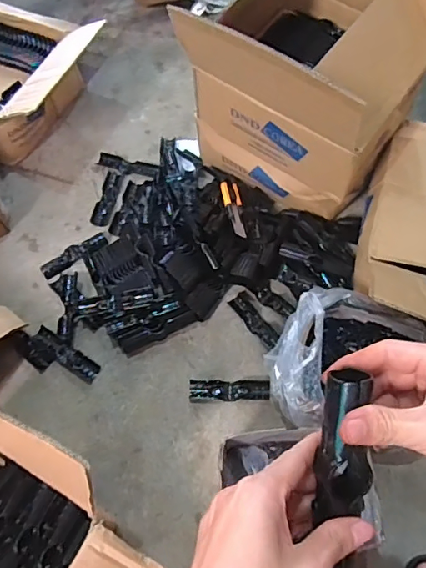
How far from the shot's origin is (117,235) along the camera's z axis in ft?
3.127

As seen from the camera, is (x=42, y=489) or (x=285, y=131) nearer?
(x=42, y=489)

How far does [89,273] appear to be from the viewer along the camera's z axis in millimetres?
918

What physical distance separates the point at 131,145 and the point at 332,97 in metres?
0.577

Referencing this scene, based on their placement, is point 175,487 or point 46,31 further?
point 46,31

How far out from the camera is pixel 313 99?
654 millimetres

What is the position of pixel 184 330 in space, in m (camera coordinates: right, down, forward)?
(-0.048, 0.081, 0.876)

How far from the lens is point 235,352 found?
85.1cm

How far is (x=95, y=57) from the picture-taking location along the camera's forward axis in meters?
1.227

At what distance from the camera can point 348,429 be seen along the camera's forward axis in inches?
11.77

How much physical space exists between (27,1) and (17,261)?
0.767m

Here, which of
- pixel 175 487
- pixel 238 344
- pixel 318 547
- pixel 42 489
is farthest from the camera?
pixel 238 344

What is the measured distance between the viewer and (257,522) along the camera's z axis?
281mm

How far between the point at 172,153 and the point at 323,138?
1.357 ft

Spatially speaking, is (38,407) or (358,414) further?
(38,407)

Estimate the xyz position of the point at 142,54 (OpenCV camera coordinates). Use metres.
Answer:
(-0.170, -0.559, 1.222)

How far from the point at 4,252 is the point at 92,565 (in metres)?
0.601

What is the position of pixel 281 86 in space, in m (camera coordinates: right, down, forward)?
(0.095, -0.273, 0.683)

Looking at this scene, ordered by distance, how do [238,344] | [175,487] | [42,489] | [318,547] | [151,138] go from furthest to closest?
1. [151,138]
2. [238,344]
3. [175,487]
4. [42,489]
5. [318,547]

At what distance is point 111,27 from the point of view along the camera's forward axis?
4.179ft

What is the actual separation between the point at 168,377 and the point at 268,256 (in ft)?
0.869

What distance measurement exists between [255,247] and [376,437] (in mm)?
601

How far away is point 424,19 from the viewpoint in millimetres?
751
